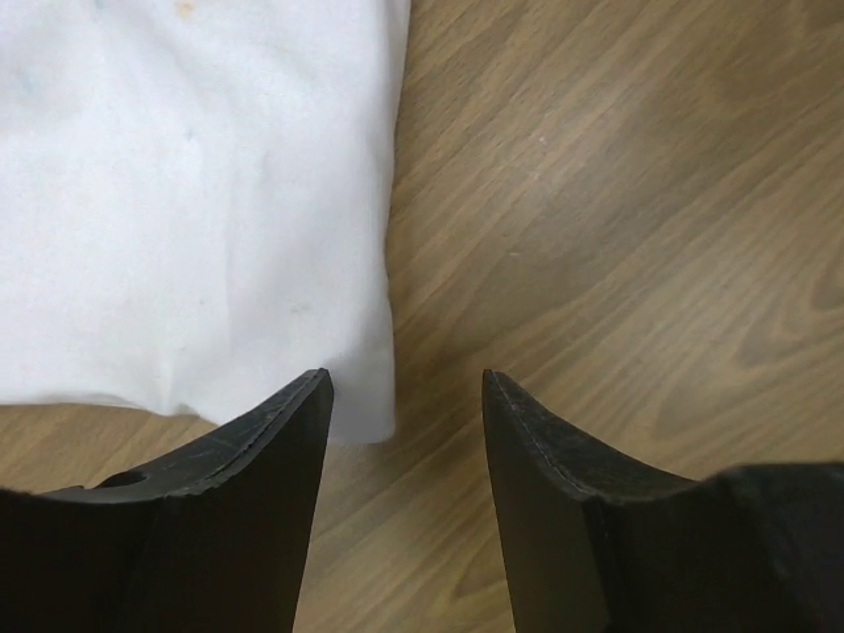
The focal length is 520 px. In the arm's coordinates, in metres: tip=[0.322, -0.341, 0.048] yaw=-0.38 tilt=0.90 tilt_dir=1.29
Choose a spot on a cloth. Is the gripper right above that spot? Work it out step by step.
Cloth: at (198, 148)
Going straight down, the gripper lands at: (419, 371)
Gap right in the picture ≈ -0.072 m
Gap up in the picture ≈ 0.076 m
Picture right, in the arm's axes = (cos(yaw), sin(yaw)) = (cos(-0.38), sin(-0.38)) = (0.929, -0.371)
Picture up, in the arm's axes = (-sin(yaw), cos(yaw)) = (0.371, 0.929)
Move = gap right × picture right + gap up × picture up = -0.072 × (0.929, -0.371) + 0.076 × (0.371, 0.929) = (-0.039, 0.097) m
Target = tip + move = (0.322, -0.341) + (-0.039, 0.097) = (0.283, -0.244) m
Distance to move = √((-0.039)² + 0.097²) = 0.105 m
Lined up (within 0.02 m)? 0.105 ≥ 0.02, so no
